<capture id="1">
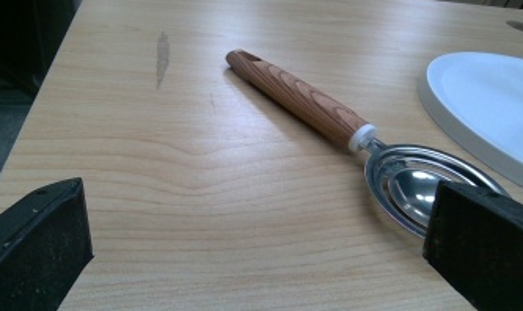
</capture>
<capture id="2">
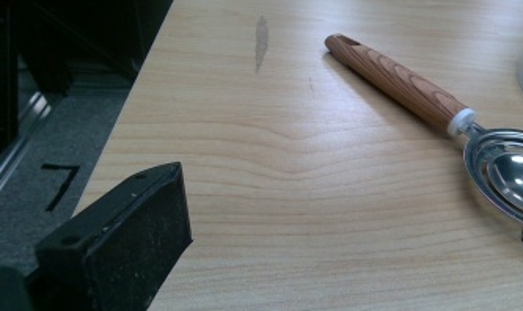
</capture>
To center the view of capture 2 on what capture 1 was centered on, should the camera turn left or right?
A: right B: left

A

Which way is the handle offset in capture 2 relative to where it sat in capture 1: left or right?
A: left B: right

B

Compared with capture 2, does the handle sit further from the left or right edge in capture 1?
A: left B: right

B

